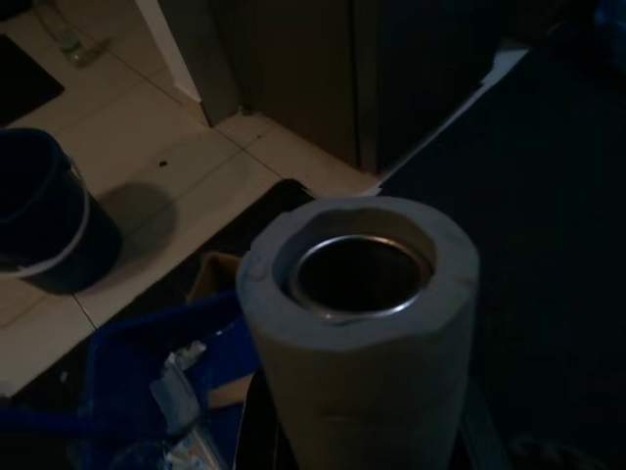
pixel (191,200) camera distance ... 103.9 centimetres.
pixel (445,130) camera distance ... 102.5 centimetres.
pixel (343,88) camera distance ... 81.0 centimetres.
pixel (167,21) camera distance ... 92.8 centimetres.
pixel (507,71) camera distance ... 111.0 centimetres.
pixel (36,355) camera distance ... 85.7 centimetres.
